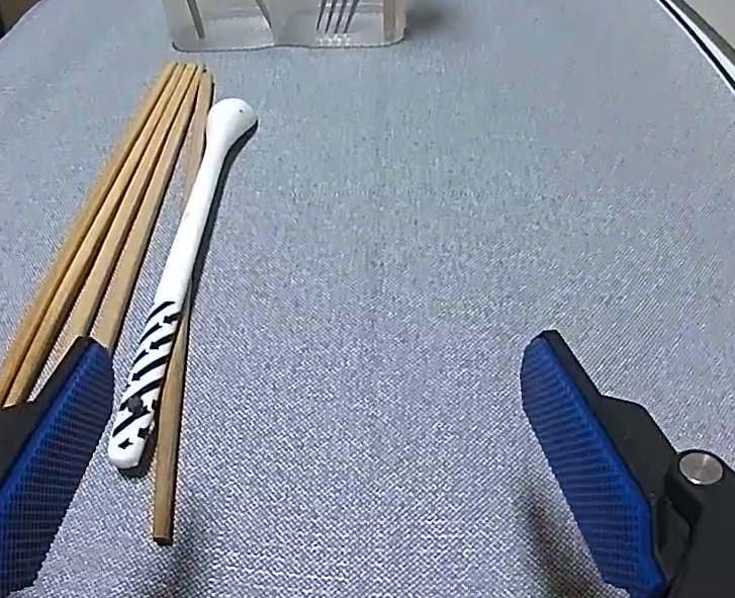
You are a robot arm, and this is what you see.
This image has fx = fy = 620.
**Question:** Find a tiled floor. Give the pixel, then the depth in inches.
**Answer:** Not in frame.

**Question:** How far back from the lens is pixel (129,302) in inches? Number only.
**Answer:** 8.0

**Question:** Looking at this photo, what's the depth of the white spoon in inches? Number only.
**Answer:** 7.9

